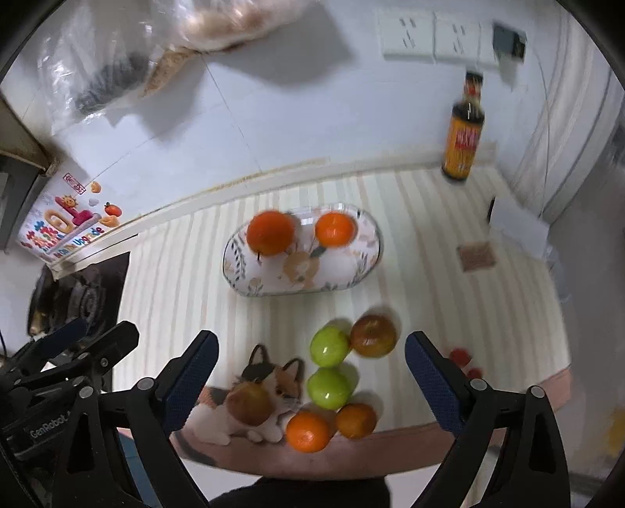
Which one is deeper in the image, the point at (290, 357) or the point at (316, 372)? -> point at (290, 357)
Which one is deeper in the image, the point at (413, 89) or the point at (163, 265)? -> point at (163, 265)
Which one is deeper in the image, the point at (166, 334) or the point at (231, 435)? -> point at (166, 334)
